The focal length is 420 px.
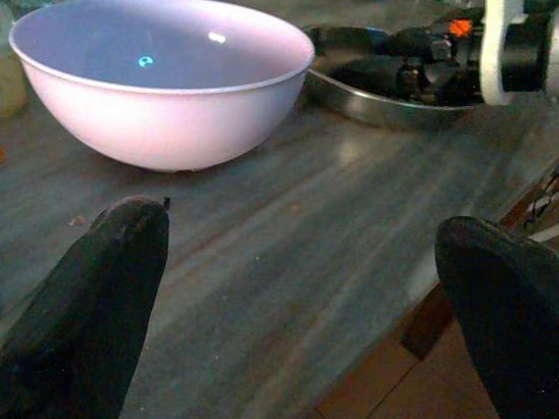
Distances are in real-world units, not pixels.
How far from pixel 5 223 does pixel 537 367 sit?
198 mm

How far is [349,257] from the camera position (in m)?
0.19

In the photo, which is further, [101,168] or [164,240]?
[101,168]

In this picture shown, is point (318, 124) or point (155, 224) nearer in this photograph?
point (155, 224)

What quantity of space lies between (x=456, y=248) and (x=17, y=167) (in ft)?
0.69

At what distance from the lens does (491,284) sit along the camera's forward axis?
79 mm

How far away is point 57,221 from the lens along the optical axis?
184mm

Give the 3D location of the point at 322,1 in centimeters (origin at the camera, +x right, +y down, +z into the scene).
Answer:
(5.7, -27.5, 53.7)

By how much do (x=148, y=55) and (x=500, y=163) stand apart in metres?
0.24

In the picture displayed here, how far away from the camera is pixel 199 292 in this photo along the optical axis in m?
0.17

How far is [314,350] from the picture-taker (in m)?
0.15

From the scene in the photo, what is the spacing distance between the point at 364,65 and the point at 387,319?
0.20 meters

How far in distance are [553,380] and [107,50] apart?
255 millimetres

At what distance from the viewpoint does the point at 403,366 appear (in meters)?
0.92

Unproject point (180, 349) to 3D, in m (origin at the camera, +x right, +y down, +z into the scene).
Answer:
(-0.035, 0.049, 0.146)

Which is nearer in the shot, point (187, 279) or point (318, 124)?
point (187, 279)

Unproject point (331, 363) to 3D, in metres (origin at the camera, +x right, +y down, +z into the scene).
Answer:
(0.019, 0.056, 0.150)

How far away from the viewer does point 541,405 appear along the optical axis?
66 millimetres

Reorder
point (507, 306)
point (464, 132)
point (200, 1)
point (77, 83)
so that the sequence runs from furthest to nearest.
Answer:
point (464, 132), point (200, 1), point (77, 83), point (507, 306)

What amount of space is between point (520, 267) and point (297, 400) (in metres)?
0.09

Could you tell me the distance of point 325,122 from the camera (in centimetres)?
28.2

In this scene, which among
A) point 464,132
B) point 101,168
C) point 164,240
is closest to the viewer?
point 164,240

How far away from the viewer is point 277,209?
0.21 metres
